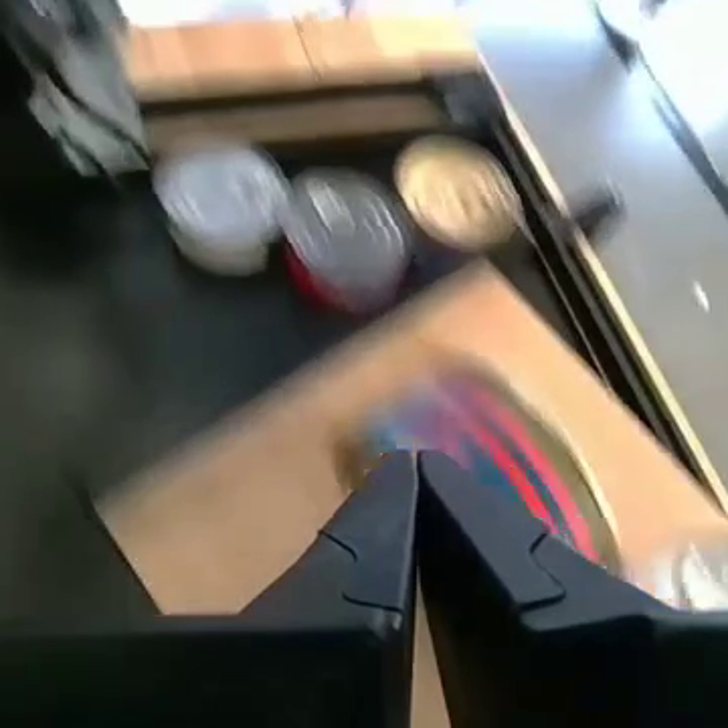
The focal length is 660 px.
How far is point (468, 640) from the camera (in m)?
0.074
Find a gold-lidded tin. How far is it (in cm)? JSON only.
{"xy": [462, 201], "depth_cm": 46.7}
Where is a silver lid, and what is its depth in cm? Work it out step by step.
Location: (344, 221)
Opposite edges: (286, 236), (409, 236)
Span in pixels = 409 − 286 = 123 px
Actual span ≈ 8.5 cm
Depth = focal length × actual span / span in pixels = 660 × 8.5 / 123 = 45.6 cm
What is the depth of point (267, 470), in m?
0.238
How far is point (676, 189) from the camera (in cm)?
186.1
